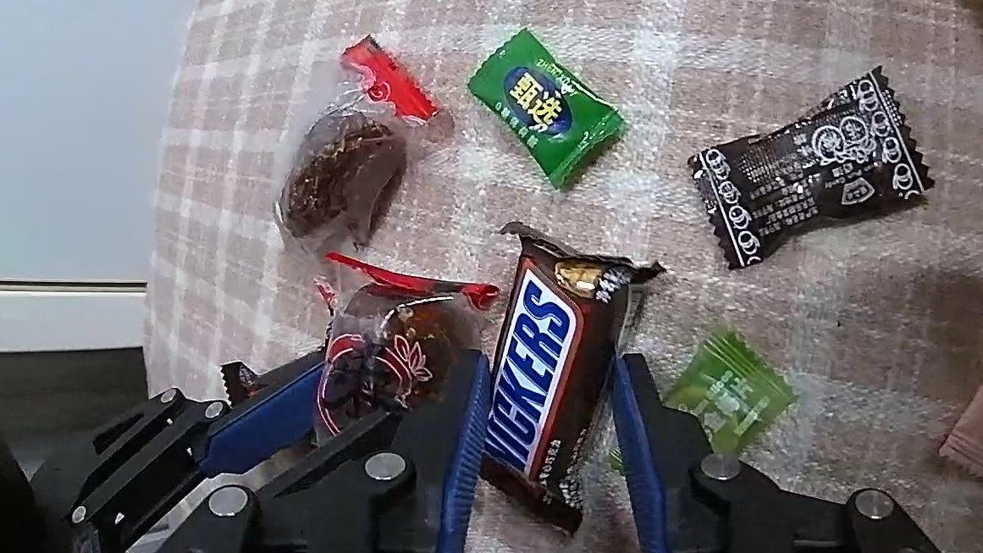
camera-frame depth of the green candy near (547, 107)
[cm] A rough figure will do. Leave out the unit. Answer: 13
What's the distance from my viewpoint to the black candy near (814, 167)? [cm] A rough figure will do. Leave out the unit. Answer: 10
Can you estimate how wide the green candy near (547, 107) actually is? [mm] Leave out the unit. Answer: 22
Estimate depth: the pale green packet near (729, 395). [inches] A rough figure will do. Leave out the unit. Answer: 4
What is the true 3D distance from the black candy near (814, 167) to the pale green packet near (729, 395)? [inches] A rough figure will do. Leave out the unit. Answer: 2
